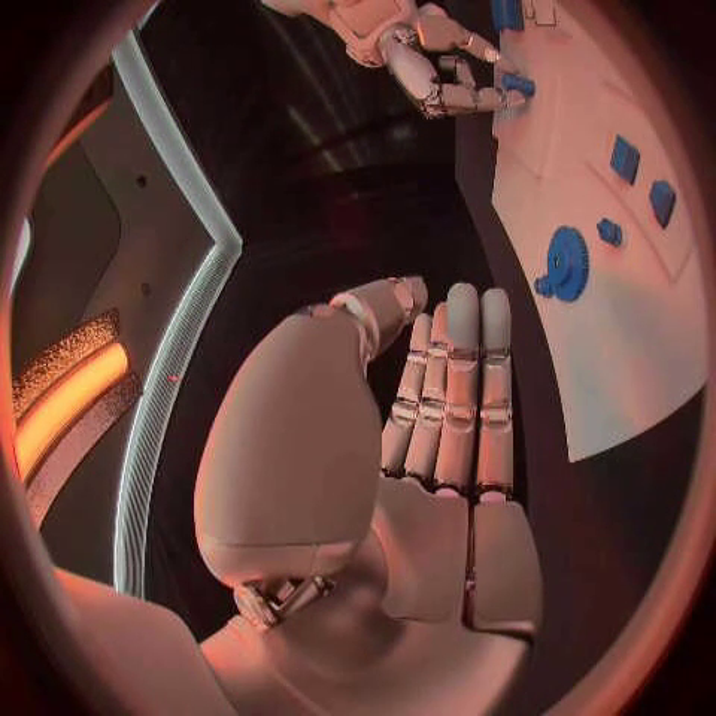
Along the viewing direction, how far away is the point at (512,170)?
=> 20.6 centimeters.
